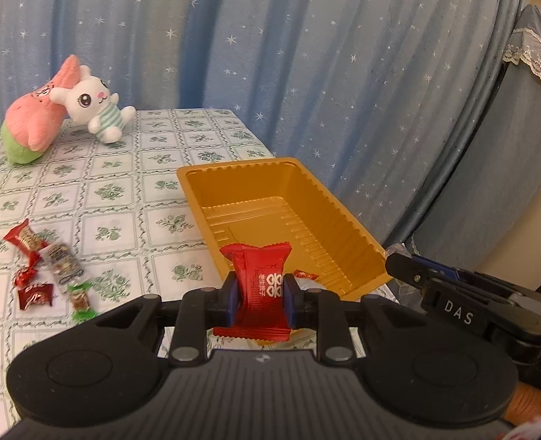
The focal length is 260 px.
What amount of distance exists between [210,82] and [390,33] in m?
0.622

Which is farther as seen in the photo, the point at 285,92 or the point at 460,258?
the point at 460,258

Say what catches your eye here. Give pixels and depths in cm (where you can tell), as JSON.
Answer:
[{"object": "small red sweet", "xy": [306, 274]}, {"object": "red packet", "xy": [261, 291], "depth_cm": 13.3}, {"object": "gold tray", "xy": [340, 217], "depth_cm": 37.2}, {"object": "white bunny", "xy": [94, 105], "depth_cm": 39.1}, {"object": "pink plush", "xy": [34, 119]}, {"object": "blue curtain", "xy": [304, 80], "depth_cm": 74.8}]

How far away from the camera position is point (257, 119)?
84.9 centimetres

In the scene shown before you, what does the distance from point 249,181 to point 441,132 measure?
93.6 cm

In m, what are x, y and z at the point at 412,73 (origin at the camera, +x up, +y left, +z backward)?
(0.559, -0.555, -0.791)

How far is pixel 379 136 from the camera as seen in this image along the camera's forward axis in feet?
3.281

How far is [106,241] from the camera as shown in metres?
0.302

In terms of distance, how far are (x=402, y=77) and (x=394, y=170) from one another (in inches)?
16.81

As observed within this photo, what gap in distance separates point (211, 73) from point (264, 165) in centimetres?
46.8

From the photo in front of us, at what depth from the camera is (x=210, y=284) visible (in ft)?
0.990

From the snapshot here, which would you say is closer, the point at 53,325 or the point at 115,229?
the point at 53,325

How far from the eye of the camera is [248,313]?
0.131 m

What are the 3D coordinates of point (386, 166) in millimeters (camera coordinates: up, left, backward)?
(235, -517, -1080)

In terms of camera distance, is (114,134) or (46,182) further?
(114,134)

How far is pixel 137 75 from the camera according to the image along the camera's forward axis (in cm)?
61.1

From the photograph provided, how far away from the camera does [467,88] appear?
2.416 feet

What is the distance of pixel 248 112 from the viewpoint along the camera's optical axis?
0.803 m
